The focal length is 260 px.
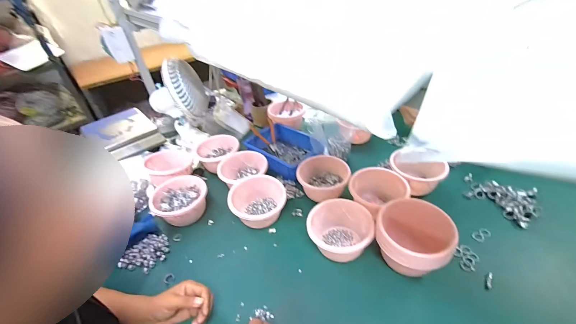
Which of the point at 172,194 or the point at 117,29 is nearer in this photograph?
the point at 172,194

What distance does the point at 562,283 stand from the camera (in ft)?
1.81

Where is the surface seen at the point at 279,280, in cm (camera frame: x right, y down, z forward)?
(-2.0, 27.0, 59.1)

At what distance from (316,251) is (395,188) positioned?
0.27m

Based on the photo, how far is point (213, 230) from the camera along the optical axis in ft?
2.35

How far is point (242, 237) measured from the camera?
69.1cm

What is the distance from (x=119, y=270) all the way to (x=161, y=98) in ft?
1.99

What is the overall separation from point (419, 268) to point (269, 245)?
1.133 ft

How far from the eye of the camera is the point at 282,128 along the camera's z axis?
101.9cm

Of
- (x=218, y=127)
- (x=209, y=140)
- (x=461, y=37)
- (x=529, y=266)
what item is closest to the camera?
(x=529, y=266)

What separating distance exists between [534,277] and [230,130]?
3.249 ft

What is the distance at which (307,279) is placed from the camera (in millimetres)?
582

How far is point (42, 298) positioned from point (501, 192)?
942 mm

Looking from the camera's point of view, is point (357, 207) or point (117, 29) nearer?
point (357, 207)

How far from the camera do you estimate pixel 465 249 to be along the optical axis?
609 mm

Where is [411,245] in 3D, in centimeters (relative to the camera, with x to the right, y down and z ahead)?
(28.4, 19.2, 59.7)

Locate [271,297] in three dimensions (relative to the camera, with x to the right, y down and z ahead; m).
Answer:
(-0.036, 0.294, 0.564)

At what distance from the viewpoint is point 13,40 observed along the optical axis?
1.63 meters

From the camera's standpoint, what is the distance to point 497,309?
1.688 ft

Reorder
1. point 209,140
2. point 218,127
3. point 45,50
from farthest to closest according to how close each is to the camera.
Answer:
point 45,50 > point 218,127 > point 209,140

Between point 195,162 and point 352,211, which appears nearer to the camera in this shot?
point 352,211

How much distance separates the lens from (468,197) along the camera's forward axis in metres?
0.73

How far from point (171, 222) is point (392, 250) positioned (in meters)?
0.57
